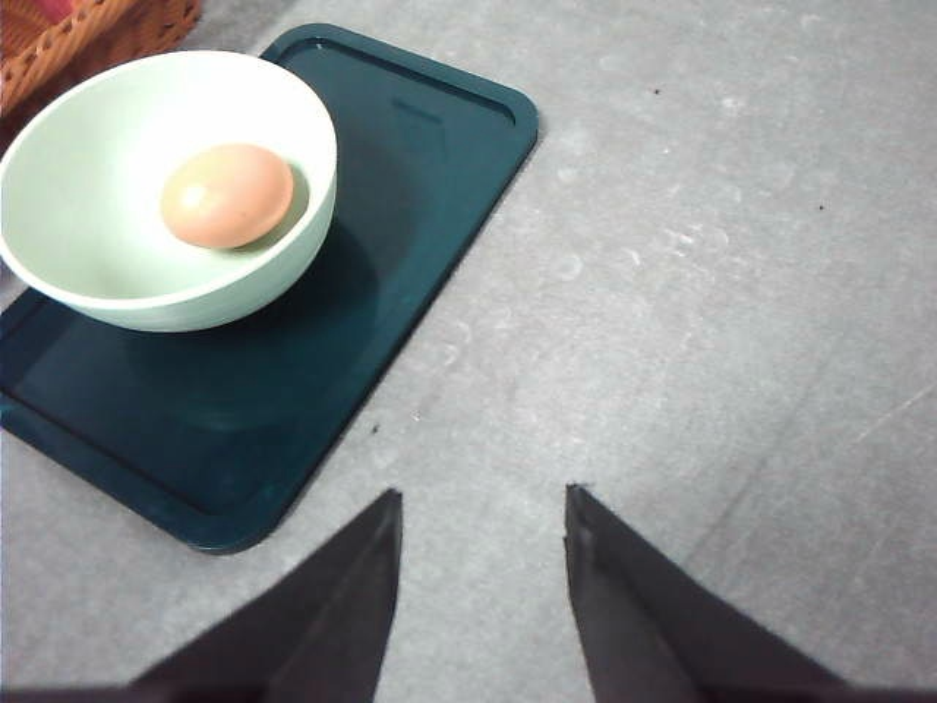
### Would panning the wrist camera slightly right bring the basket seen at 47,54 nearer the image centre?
no

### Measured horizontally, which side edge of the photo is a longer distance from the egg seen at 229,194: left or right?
right

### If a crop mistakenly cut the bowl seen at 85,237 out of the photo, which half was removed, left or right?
left

